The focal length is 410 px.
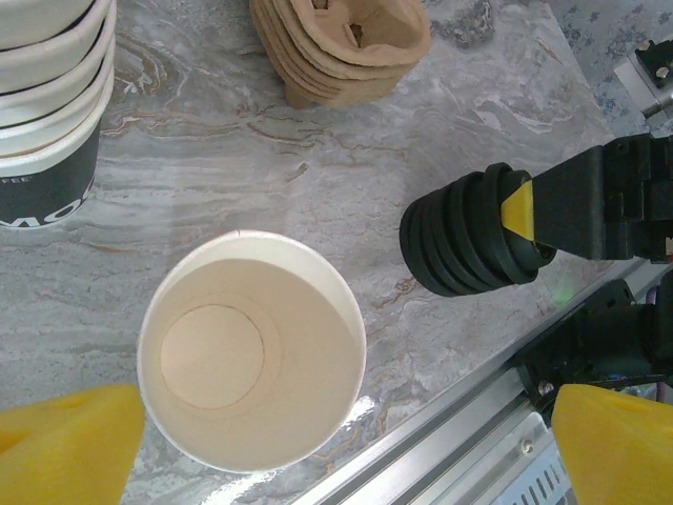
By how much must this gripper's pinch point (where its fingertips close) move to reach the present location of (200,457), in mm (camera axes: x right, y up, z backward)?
(-48, -33, -43)

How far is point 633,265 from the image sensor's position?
48.6 centimetres

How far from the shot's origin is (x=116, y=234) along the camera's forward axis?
9.54 inches

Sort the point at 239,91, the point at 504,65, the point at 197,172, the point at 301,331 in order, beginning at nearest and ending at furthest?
1. the point at 301,331
2. the point at 197,172
3. the point at 239,91
4. the point at 504,65

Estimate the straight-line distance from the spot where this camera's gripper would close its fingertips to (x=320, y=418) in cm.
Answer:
8.3

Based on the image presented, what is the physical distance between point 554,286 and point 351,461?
269mm

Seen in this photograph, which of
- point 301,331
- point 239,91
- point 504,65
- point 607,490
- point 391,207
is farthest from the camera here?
point 504,65

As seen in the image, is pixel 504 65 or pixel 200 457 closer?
pixel 200 457

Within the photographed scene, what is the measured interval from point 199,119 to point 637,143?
26.2 centimetres

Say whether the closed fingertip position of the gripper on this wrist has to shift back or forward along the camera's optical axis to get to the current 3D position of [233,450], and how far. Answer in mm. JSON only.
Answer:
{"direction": "forward", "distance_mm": 62}

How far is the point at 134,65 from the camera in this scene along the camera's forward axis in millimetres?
273

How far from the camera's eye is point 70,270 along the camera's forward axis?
22.7 centimetres

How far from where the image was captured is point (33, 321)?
0.213m

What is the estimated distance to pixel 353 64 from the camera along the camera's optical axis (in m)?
0.255

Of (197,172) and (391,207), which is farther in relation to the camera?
(391,207)

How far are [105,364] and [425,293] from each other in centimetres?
22.7

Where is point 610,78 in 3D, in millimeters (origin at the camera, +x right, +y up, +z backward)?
(389, 252, -590)

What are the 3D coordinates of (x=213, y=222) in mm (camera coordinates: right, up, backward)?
(-84, 20, -271)

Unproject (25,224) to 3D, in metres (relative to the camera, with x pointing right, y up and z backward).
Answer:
(-0.160, 0.014, -0.206)

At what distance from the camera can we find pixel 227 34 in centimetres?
31.3

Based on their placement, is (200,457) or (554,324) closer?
(200,457)

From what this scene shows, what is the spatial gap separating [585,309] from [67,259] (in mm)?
433

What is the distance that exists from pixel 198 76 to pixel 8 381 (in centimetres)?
21.9

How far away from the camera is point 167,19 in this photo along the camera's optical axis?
0.293 m

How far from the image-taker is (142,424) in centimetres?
9.5

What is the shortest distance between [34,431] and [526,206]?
0.247 meters

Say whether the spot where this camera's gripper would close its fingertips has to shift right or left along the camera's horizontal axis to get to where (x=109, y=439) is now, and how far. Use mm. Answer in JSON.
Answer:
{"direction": "left", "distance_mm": 48}
